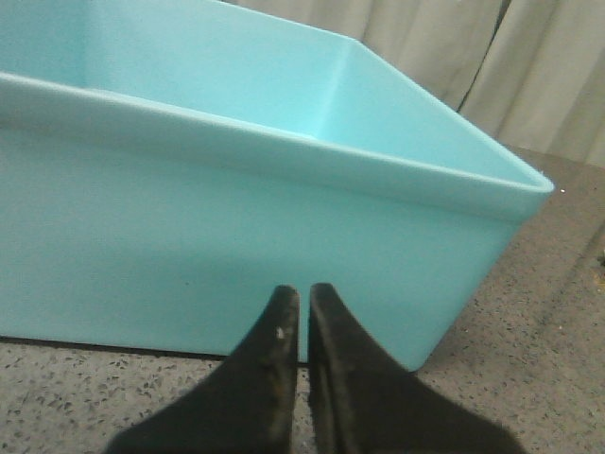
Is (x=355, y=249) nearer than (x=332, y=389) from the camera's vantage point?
No

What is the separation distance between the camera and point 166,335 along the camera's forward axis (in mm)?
181

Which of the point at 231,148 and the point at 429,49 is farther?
the point at 429,49

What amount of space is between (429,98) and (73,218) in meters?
0.198

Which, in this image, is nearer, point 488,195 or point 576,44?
point 488,195

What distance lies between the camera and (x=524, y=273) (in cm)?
34.1

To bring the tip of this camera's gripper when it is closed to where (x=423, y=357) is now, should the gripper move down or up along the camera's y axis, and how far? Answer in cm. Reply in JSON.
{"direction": "down", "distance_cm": 3.4}

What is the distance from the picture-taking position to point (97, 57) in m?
0.407

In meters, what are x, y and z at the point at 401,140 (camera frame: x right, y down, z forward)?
(0.061, -0.042, 0.288)

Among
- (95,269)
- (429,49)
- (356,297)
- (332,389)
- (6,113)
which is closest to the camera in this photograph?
(332,389)

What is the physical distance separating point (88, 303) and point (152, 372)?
0.124 feet

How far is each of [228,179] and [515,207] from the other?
99 mm

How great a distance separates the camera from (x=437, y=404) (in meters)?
0.062

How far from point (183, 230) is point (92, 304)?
1.85 inches

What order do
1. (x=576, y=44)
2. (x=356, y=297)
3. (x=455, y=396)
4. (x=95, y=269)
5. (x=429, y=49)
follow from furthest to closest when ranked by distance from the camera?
(x=576, y=44) → (x=429, y=49) → (x=455, y=396) → (x=356, y=297) → (x=95, y=269)

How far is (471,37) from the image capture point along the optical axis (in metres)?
0.617

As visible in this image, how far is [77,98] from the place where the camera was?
12.6cm

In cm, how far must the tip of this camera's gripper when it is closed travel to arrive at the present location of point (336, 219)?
5.2

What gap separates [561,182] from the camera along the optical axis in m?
0.594

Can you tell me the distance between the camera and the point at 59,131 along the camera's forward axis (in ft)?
0.429

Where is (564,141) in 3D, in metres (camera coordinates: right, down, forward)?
(0.404, -0.102, 0.727)

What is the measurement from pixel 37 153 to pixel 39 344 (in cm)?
8.5

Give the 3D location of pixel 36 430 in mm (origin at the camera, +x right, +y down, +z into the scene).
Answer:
(-86, 72, 151)

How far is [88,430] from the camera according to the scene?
15.6 cm

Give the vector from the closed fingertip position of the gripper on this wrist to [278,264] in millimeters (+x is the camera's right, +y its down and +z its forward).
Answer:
(-8, -13, 50)

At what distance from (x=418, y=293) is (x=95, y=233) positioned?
0.119m

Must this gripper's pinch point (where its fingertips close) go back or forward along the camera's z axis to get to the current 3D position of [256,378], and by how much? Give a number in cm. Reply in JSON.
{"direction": "back", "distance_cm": 4.6}
